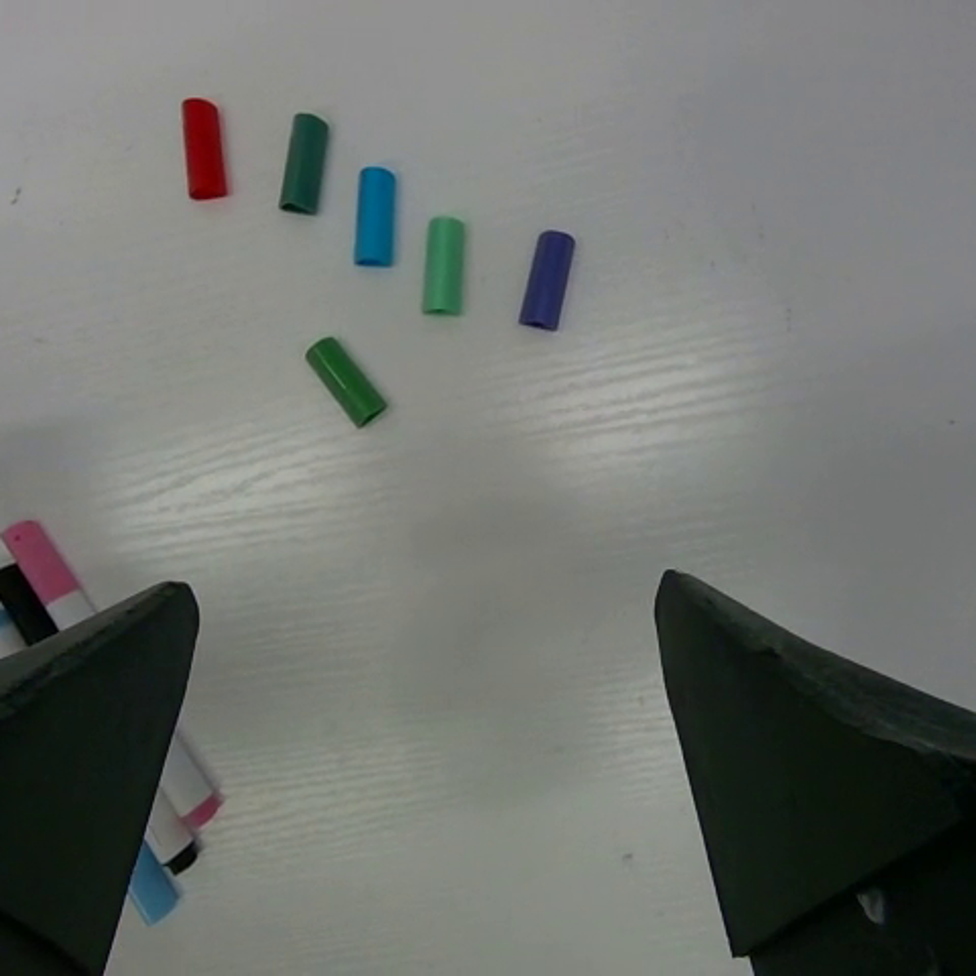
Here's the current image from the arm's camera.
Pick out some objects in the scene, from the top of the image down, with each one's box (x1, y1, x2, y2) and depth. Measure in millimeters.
- red marker cap: [181, 98, 230, 201], 264 mm
- dark green marker cap: [279, 114, 329, 216], 262 mm
- blue marker cap: [354, 167, 396, 266], 261 mm
- green marker cap: [423, 216, 466, 315], 261 mm
- blue marker cap: [518, 230, 575, 331], 259 mm
- dark green marker cap: [305, 338, 386, 427], 266 mm
- pink marker: [0, 521, 222, 830], 275 mm

